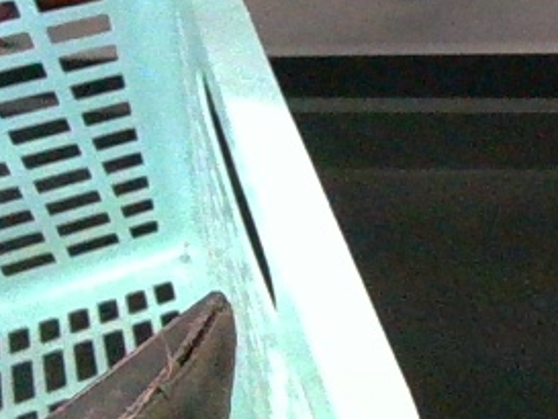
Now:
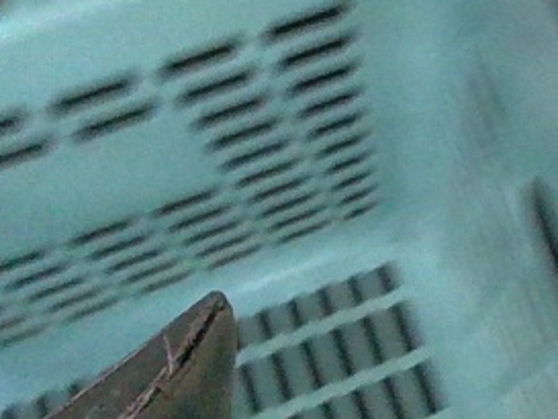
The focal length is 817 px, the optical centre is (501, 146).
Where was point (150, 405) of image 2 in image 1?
on the gripper
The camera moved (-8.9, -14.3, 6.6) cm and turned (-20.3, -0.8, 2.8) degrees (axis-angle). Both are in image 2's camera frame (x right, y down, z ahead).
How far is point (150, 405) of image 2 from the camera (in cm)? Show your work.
Match in image 1: it moves with the camera, so can't triangulate
Depth by eye ≈ 7.9 cm
